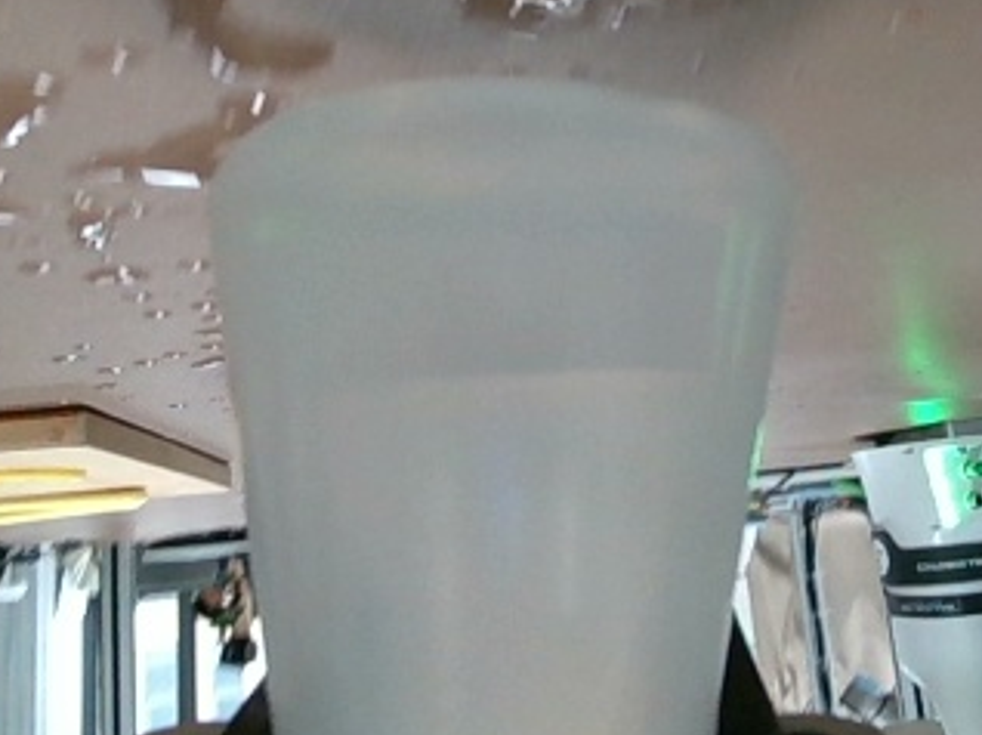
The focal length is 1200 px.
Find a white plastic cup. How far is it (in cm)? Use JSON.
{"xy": [504, 291], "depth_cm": 11.6}
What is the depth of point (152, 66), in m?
0.18
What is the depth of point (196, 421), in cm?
58.7
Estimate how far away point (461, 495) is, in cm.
11.6
